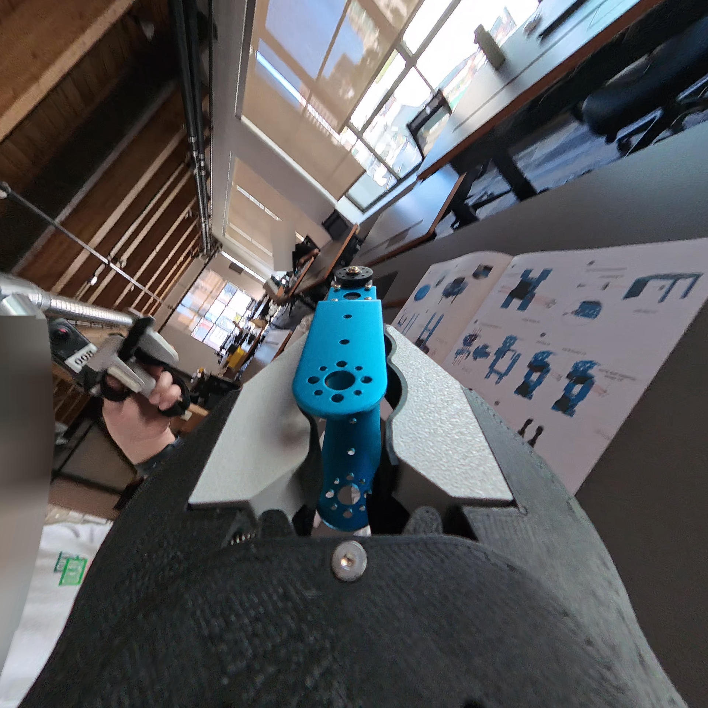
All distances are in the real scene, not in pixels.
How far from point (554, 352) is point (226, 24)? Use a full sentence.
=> The distance separating point (226, 24) and point (554, 352) is roughly 5043 mm.
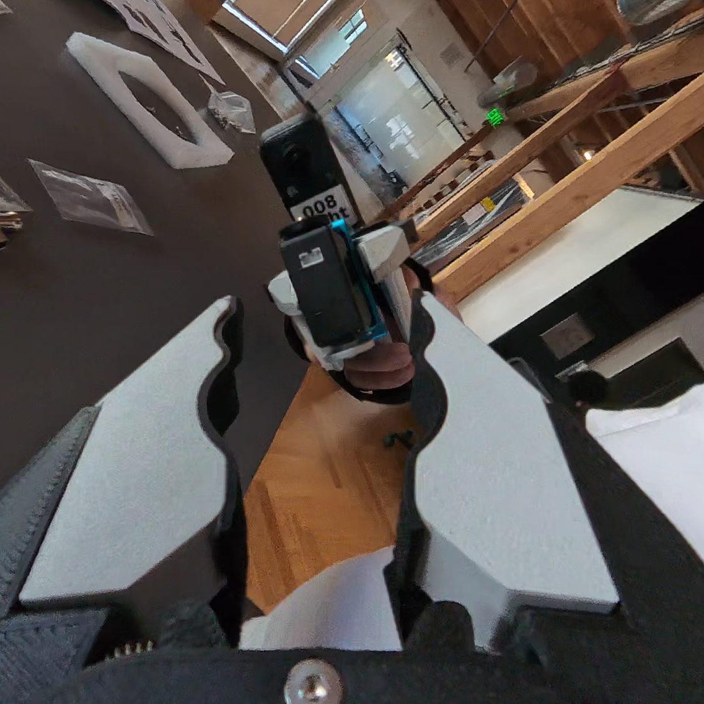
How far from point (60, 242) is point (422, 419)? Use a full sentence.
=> The distance separating point (422, 419) and point (60, 242) is roughly 205 mm.
